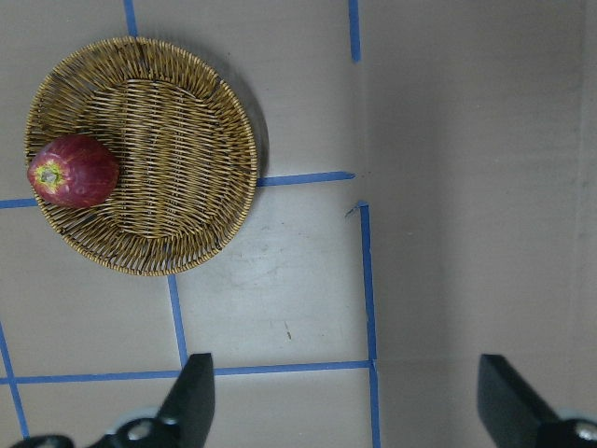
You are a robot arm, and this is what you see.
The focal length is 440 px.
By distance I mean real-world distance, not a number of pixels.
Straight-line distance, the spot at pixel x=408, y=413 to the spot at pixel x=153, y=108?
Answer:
approximately 0.477 metres
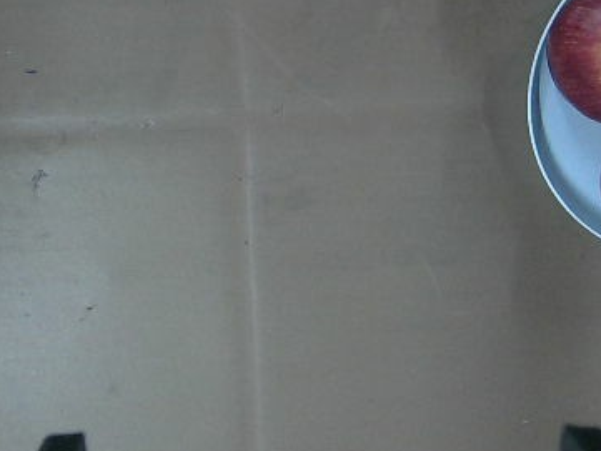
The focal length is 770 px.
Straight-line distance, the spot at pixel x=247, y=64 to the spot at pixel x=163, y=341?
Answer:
approximately 0.170 metres
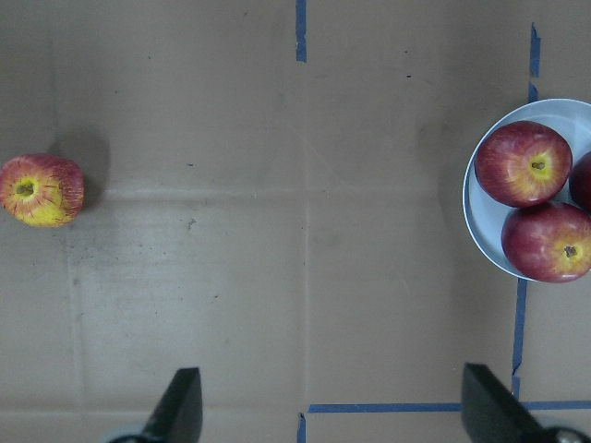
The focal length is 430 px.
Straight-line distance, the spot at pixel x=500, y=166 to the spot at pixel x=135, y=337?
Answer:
approximately 0.401 metres
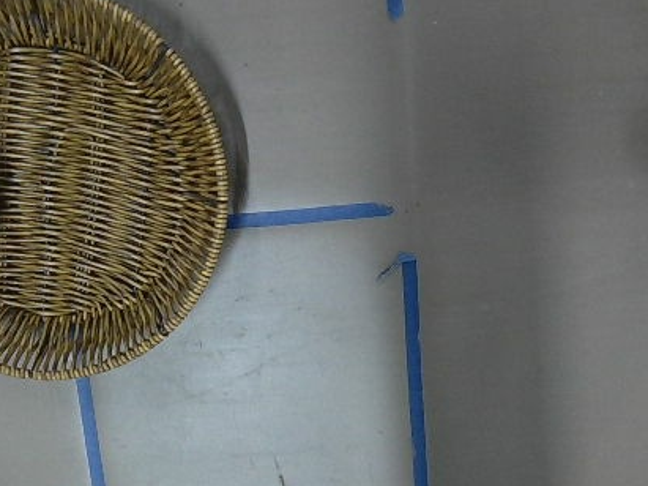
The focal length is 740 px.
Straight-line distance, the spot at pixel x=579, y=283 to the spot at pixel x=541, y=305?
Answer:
approximately 0.029 metres
